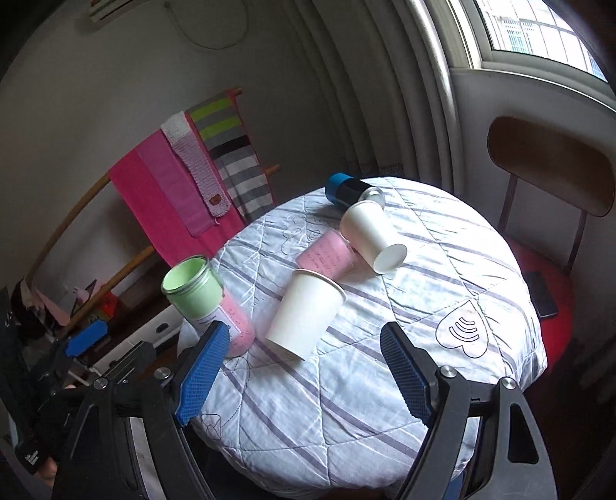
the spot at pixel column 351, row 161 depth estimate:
1246 millimeters
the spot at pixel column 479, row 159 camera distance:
596 millimeters
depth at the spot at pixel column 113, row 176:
802 millimeters
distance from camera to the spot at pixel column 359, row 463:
153 millimeters
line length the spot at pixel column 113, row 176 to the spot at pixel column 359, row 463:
1299 millimeters
